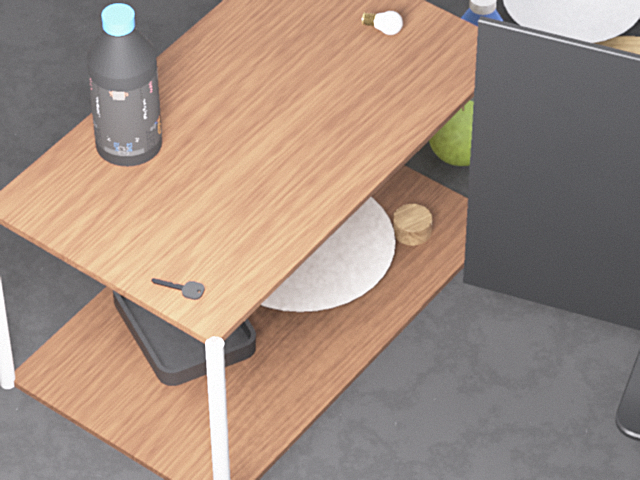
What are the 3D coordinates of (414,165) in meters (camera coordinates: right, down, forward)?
(0.108, -0.085, 2.804)

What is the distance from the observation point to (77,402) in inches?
100.71

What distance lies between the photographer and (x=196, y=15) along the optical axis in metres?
2.979

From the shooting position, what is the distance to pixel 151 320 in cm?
263.1

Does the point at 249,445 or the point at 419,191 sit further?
the point at 419,191

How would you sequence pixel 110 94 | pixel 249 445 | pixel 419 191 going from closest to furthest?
1. pixel 110 94
2. pixel 249 445
3. pixel 419 191

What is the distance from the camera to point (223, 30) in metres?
2.564

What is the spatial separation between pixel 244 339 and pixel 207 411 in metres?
0.102

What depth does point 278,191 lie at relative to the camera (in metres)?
2.405

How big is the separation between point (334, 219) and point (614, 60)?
0.314 metres

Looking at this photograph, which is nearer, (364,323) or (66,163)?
(66,163)

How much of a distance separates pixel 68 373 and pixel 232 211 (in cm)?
31.6

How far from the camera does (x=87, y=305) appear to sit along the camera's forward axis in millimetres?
2650

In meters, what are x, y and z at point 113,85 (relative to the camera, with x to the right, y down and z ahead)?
(-0.197, -0.148, 2.349)

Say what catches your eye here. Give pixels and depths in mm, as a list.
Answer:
- key (187, 289): 2313 mm
- bulb (384, 21): 2543 mm

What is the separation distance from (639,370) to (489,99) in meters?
0.384

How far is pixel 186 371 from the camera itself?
2563 millimetres

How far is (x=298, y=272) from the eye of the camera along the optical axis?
105.35 inches
